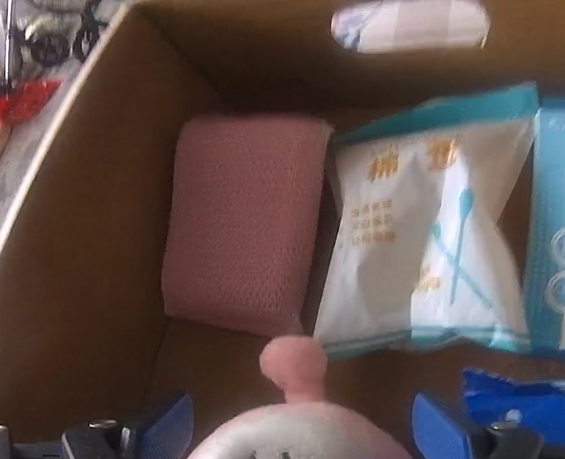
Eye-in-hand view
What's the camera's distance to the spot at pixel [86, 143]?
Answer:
23.7 cm
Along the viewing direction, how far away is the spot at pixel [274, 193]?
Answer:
25.6 cm
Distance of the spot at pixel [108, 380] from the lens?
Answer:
24.4 cm
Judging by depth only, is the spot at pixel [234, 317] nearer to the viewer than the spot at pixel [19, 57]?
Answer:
Yes
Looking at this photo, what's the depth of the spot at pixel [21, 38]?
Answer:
180.9 cm
